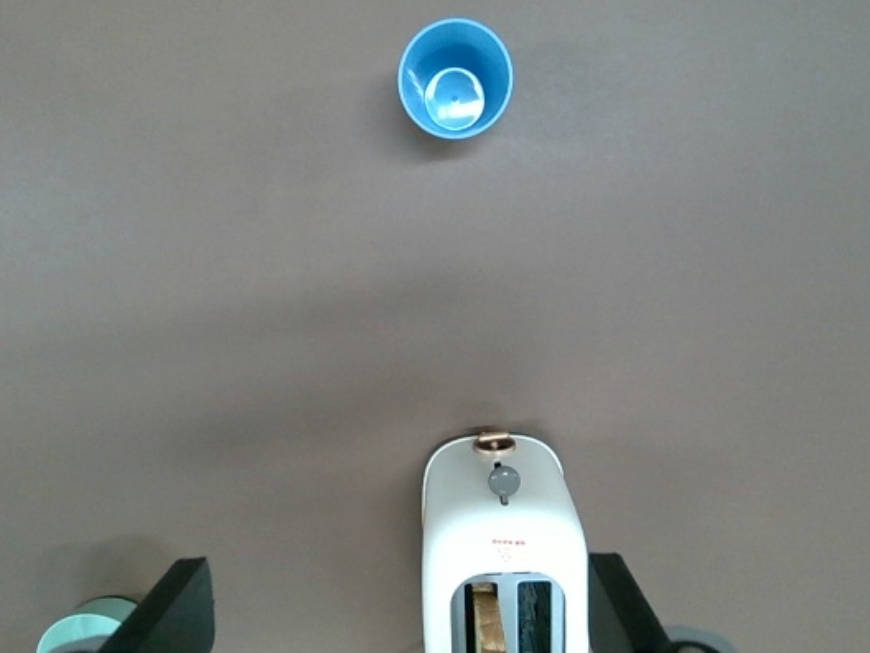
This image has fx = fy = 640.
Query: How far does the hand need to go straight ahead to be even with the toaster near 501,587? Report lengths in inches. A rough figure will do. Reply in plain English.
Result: In the gripper's forward direction, the gap from the tips to the toaster near 501,587 measures 14 in.
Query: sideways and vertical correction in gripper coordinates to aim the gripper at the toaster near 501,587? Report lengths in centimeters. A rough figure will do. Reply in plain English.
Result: The alignment correction needed for the toaster near 501,587 in the tool frame is 6 cm right and 19 cm down.
